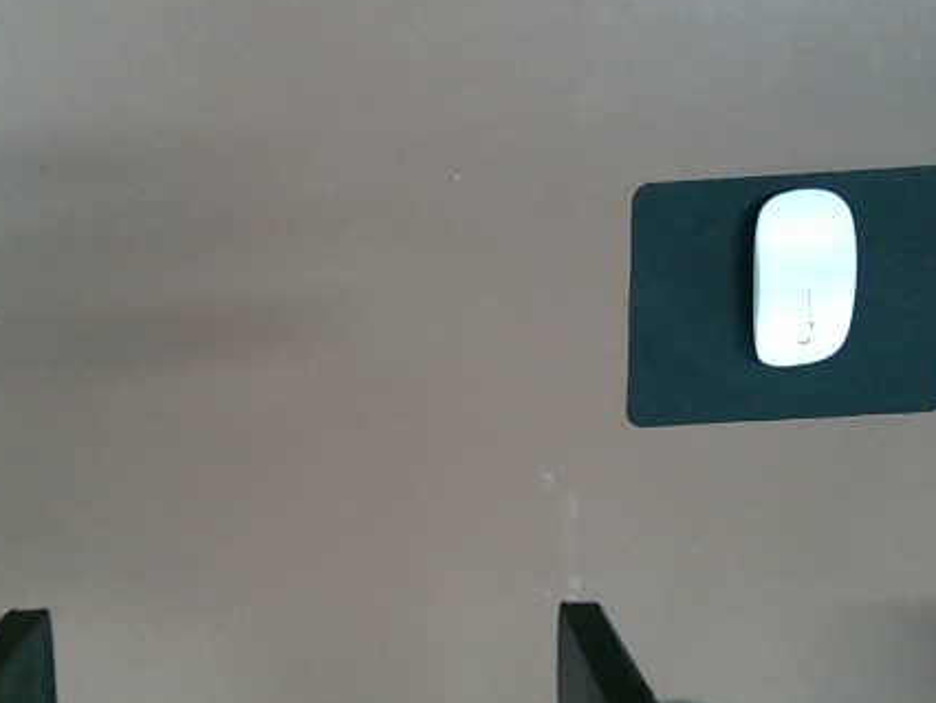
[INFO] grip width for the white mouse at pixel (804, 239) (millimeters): 59
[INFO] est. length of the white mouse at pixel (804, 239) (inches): 4.2
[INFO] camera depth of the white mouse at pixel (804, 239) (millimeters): 496
